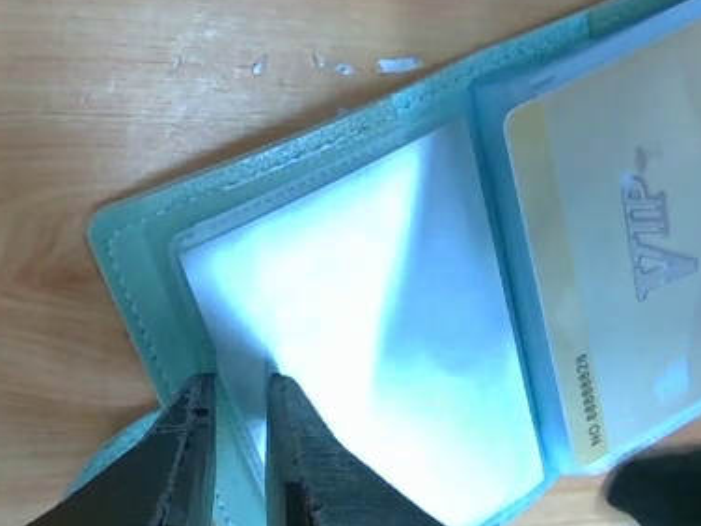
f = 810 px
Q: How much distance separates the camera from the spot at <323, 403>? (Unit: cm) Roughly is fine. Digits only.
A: 16
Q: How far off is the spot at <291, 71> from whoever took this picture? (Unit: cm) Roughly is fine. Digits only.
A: 14
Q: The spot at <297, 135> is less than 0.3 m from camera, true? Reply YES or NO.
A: YES
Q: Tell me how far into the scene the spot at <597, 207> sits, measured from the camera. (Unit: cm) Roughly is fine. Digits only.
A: 16
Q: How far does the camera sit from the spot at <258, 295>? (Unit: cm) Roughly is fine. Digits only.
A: 15
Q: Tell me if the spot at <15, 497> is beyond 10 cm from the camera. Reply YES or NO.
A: YES
